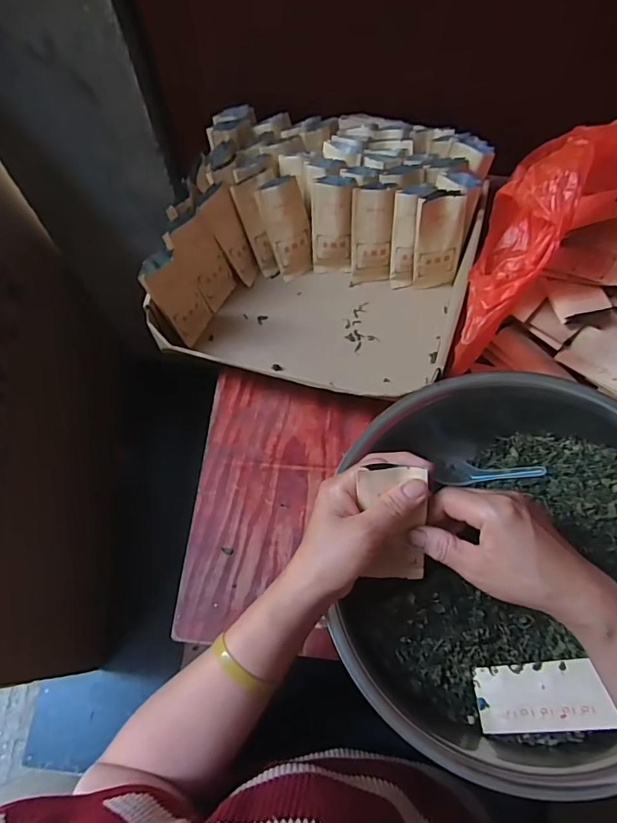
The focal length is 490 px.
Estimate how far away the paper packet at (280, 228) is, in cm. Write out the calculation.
Opposite edges: (272, 179), (302, 275)
Physical size: about 12.0 cm
Apparent size = sqrt((302 - 272)^2 + (275 - 179)^2) = 101 px
Distance = focal length * physical size / apparent size = 490 * 12.0 / 101 = 58.2 cm
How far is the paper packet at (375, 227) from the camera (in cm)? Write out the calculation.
Opposite edges: (374, 185), (367, 282)
Physical size: about 11.3 cm
Apparent size = sqrt((374 - 367)^2 + (282 - 185)^2) = 97 px
Distance = focal length * physical size / apparent size = 490 * 11.3 / 97 = 57.1 cm
